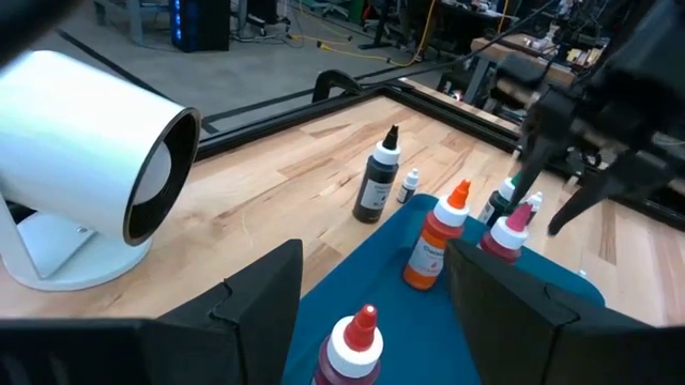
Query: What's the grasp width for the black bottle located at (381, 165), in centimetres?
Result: 3.1 centimetres or so.
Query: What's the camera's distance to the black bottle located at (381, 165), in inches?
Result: 14.4 inches from the camera.
